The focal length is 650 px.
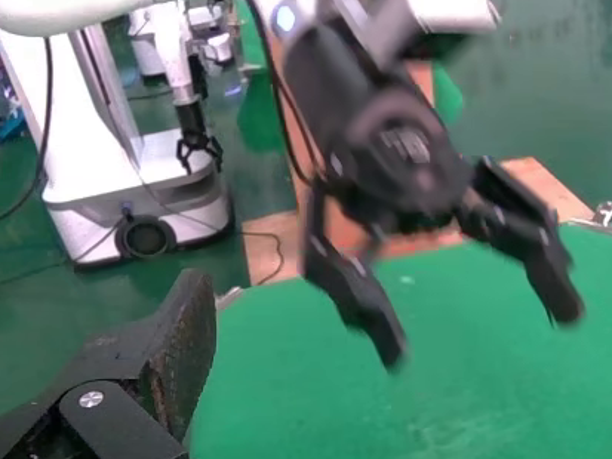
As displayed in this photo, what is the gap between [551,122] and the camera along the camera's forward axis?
3.949 feet

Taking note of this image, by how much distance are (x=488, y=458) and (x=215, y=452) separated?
0.258 metres

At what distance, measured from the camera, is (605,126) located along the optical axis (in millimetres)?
1168

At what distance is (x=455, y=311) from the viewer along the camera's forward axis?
75.0 cm

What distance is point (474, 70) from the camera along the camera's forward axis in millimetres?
1473

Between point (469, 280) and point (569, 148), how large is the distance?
1.497 feet

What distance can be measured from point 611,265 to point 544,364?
20.1cm

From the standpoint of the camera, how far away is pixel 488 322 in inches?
28.57

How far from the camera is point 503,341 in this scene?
0.698 metres

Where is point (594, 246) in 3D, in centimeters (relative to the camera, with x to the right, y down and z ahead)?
(37.8, 2.2, 80.8)

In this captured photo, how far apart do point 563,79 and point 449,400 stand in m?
0.998

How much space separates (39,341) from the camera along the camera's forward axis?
1.083 metres

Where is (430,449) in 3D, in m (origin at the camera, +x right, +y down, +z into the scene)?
(0.118, 0.208, 0.592)

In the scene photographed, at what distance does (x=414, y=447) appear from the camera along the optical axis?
597 millimetres

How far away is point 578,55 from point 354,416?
122.9cm

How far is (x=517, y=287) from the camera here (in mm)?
768

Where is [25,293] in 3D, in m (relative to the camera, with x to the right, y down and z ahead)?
(-0.493, 0.116, 1.209)
